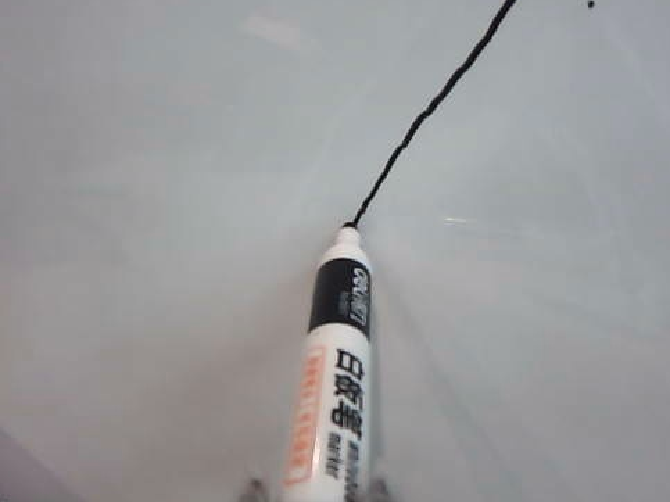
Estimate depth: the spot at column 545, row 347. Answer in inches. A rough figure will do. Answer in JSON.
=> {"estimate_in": 7}
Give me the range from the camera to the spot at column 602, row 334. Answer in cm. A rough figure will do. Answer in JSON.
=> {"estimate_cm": 16}
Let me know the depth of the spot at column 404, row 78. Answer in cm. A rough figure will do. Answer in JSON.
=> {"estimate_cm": 17}
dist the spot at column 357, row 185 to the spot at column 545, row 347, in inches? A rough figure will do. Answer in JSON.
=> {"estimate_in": 3}
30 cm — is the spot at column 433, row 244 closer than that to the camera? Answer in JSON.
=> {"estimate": true}
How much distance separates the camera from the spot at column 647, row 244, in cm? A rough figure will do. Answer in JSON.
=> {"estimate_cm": 15}
